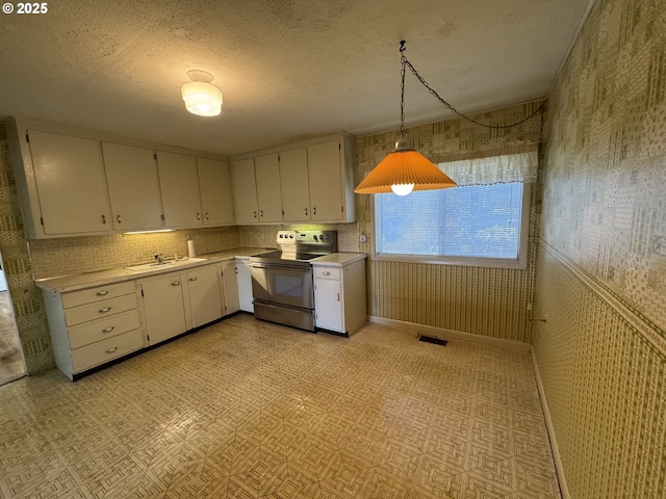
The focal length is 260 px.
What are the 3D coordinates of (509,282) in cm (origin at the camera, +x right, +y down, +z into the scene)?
(176, 33, 264)

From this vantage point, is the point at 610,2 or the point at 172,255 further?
the point at 172,255

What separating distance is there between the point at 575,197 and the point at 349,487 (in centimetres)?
192

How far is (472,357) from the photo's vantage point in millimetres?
2574

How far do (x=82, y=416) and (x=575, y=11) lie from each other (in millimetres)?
3975

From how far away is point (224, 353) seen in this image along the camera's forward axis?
111 inches

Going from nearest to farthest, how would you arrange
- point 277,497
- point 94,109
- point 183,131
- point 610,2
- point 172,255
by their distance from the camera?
1. point 610,2
2. point 277,497
3. point 94,109
4. point 183,131
5. point 172,255

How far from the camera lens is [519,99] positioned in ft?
7.63

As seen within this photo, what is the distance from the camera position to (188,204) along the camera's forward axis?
11.6ft

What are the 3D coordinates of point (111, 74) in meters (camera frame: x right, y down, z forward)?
(-1.35, -1.07, 1.61)

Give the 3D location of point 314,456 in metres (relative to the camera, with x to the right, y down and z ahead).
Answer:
(-0.11, 1.25, 1.58)

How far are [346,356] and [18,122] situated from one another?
3536 mm

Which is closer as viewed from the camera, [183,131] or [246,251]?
[183,131]

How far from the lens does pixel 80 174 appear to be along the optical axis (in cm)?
257

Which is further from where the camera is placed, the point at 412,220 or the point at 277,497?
the point at 412,220

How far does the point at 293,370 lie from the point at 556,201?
98.2 inches

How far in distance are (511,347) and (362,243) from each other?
6.36 ft

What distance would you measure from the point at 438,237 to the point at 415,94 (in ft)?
4.87

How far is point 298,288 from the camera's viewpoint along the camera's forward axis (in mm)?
3254

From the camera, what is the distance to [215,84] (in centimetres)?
182

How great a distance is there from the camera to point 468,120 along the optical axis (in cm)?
262

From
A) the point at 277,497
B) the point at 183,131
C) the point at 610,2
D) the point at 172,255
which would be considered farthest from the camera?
the point at 172,255

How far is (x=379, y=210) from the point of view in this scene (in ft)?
10.8
